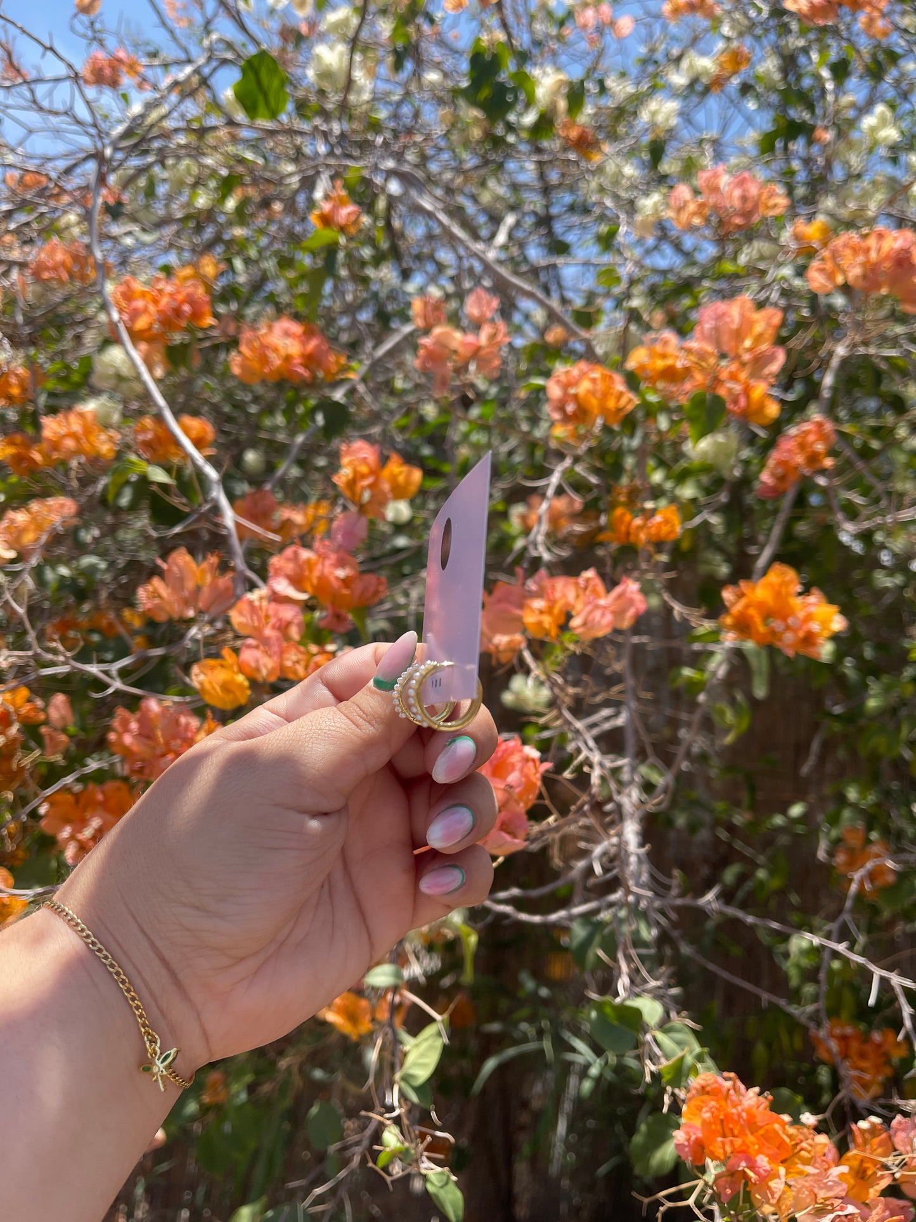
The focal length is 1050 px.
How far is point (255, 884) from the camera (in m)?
0.272
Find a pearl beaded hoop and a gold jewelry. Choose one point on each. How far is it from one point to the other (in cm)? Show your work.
Pearl beaded hoop: at (416, 702), depth ~ 25.8 cm
Gold jewelry: at (134, 1002), depth ~ 26.3 cm
Difference across the image ~ 10.4 cm
Depth difference = 26.3 - 25.8 = 0.5 cm
Straight-line distance = sqrt(difference across the image**2 + depth difference**2) = sqrt(10.4**2 + 0.5**2) = 10.4 cm
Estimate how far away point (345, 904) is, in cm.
32.3
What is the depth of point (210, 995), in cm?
28.4
